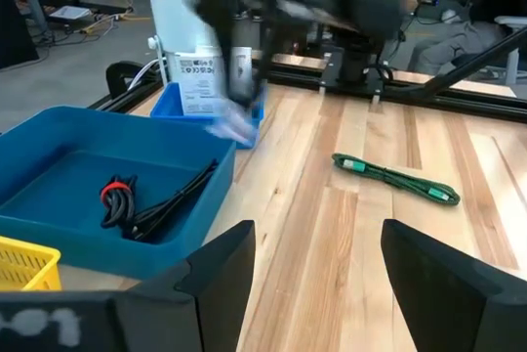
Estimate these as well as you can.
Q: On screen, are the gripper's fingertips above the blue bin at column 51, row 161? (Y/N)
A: N
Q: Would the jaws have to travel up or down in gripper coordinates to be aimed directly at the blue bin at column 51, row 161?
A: down
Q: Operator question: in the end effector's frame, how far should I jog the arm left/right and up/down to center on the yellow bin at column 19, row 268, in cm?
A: 24.3 cm to the left; 10.7 cm down
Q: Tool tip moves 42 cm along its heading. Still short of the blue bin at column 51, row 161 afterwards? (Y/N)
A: N
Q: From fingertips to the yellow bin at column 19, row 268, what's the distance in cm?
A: 29.4 cm
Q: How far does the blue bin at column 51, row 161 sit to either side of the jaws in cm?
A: 32.6 cm to the left
